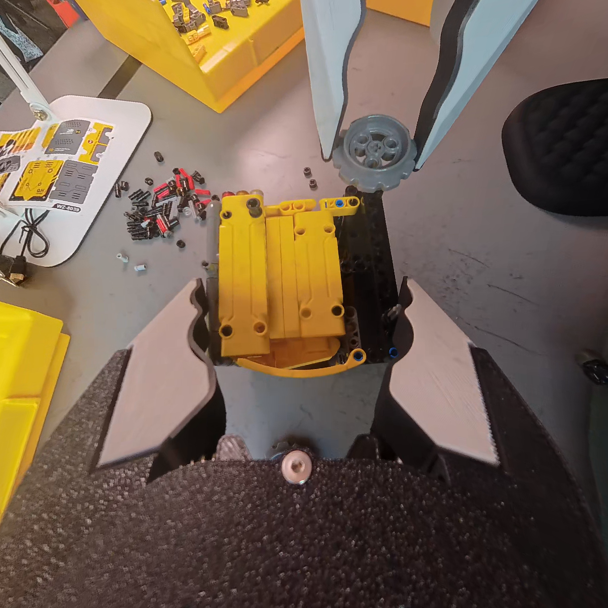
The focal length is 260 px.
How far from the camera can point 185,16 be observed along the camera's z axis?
1.126ft

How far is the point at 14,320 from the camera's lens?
197mm

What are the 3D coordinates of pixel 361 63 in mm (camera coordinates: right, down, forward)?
(66, -273, 293)

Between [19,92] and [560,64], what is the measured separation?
0.671m

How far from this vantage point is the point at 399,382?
75mm

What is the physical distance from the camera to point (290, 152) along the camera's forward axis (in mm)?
272

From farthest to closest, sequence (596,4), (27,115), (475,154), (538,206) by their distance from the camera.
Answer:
(27,115)
(596,4)
(475,154)
(538,206)

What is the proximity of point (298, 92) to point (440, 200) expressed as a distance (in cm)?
20.6

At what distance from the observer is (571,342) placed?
0.186m

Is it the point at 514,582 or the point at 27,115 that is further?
the point at 27,115

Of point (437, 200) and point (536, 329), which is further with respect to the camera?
point (437, 200)

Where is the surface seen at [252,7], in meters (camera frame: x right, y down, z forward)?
(-0.069, -0.396, 0.344)

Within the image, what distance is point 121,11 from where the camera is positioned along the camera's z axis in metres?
0.260

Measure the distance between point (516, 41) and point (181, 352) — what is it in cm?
43.5

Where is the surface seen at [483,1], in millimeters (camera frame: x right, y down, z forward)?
(60, -101, 86)

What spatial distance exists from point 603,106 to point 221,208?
321 mm

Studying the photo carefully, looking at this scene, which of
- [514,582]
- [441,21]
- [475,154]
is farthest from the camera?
[475,154]

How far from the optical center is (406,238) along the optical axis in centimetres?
22.7

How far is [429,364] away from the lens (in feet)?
0.266

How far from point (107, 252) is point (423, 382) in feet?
1.032

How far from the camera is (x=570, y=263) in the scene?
20.2 cm

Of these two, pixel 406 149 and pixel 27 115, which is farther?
pixel 27 115

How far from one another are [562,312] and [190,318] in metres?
0.255
